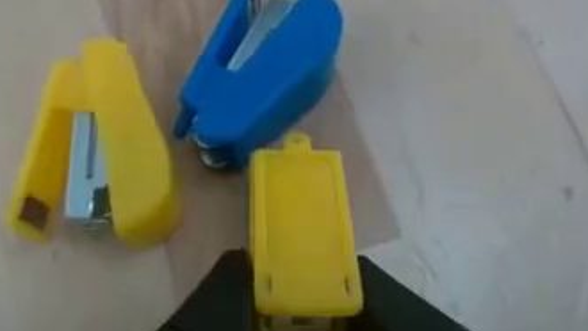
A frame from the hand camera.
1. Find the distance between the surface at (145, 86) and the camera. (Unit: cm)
About 13 cm.
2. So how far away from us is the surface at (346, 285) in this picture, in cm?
About 9 cm.
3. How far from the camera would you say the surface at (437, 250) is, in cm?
About 12 cm.
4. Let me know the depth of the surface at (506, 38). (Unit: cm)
About 13 cm.
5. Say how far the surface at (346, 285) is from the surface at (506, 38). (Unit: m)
About 0.08 m.
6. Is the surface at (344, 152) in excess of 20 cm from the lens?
No.
